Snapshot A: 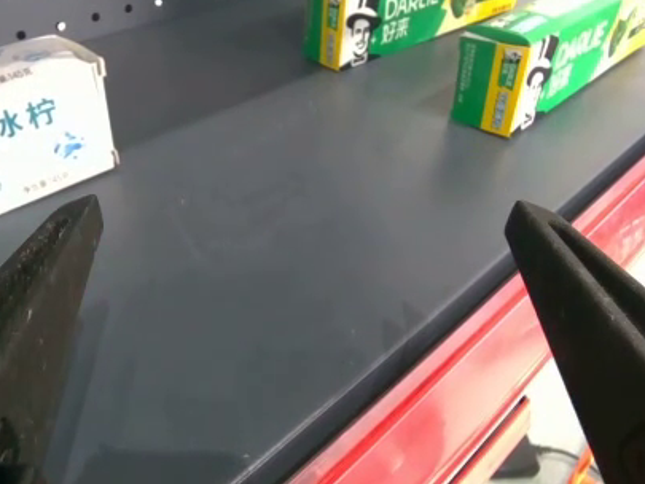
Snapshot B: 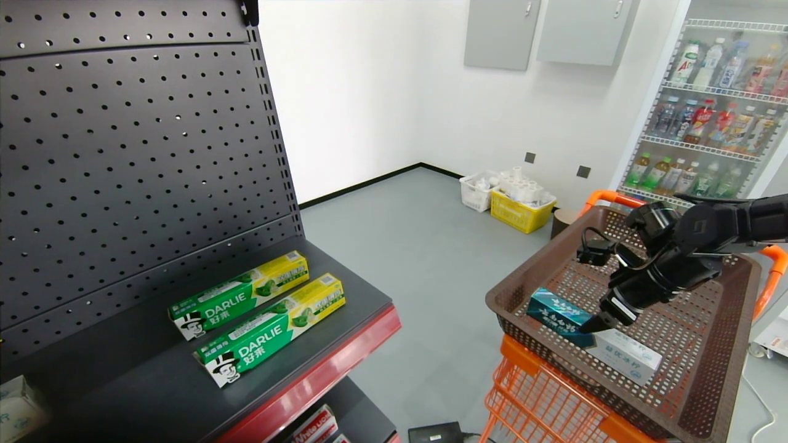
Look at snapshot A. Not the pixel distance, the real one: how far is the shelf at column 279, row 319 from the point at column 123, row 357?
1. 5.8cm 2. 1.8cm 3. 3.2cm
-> 1. 5.8cm
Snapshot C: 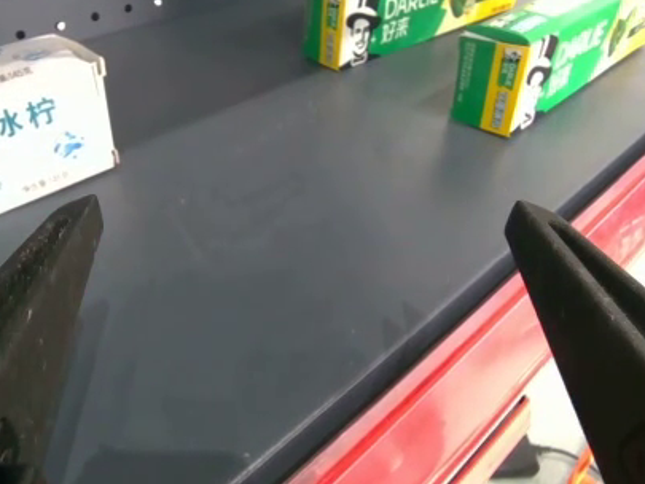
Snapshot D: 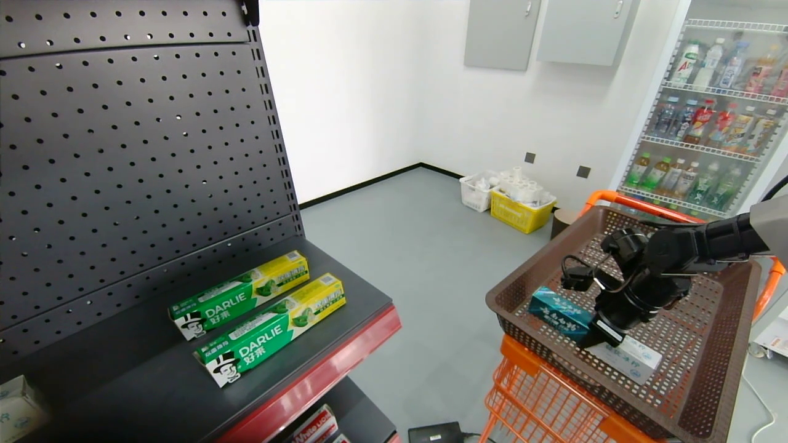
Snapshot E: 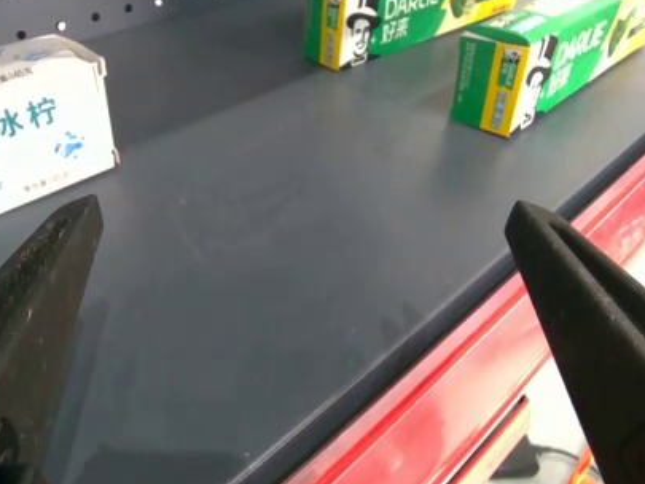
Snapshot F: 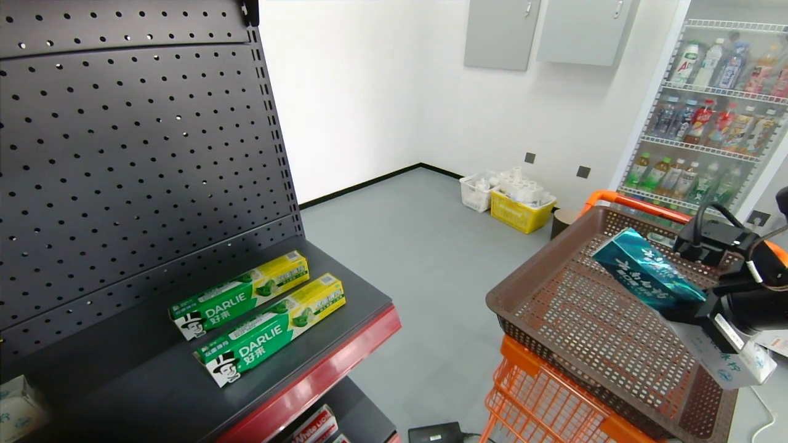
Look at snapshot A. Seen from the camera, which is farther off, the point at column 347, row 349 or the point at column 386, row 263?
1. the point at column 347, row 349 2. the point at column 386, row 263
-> 2. the point at column 386, row 263
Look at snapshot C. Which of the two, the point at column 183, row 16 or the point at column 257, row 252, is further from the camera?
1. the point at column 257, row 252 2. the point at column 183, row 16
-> 2. the point at column 183, row 16
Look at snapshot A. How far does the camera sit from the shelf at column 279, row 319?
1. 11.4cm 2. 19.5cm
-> 2. 19.5cm
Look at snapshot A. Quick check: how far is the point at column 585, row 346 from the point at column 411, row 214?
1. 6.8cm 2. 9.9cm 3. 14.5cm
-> 3. 14.5cm
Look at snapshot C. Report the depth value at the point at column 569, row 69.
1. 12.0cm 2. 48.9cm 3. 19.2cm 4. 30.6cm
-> 4. 30.6cm
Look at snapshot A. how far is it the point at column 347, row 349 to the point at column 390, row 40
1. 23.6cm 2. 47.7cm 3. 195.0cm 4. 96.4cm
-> 1. 23.6cm
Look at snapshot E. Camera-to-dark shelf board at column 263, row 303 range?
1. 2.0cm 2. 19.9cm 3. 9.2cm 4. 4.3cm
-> 2. 19.9cm
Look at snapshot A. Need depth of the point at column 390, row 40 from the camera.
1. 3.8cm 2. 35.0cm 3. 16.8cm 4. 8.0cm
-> 2. 35.0cm
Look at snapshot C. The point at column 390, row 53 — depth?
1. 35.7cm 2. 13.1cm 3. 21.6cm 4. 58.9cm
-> 1. 35.7cm
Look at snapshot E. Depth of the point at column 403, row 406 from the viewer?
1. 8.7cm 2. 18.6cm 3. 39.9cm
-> 2. 18.6cm
